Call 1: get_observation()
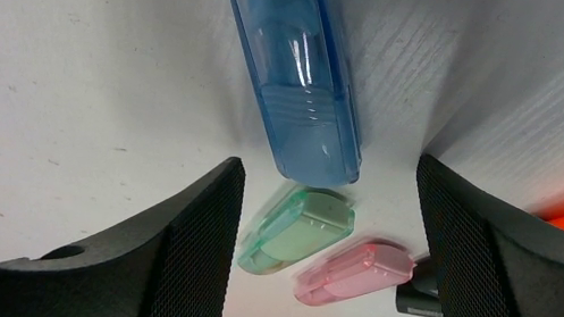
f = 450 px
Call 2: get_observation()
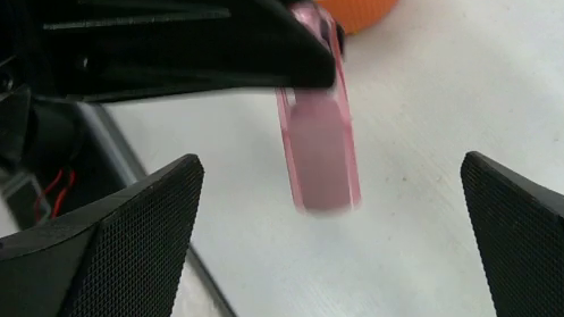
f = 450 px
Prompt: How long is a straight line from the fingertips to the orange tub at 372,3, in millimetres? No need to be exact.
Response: 253

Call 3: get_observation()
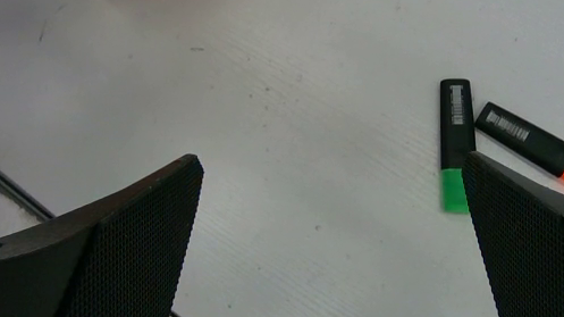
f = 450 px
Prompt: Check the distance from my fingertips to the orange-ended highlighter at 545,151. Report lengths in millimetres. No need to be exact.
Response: 244

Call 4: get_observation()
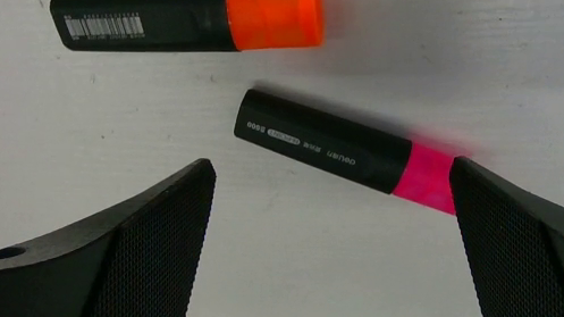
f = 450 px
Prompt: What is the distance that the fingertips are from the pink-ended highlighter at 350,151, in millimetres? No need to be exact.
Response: 36

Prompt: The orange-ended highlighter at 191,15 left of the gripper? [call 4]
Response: Yes.

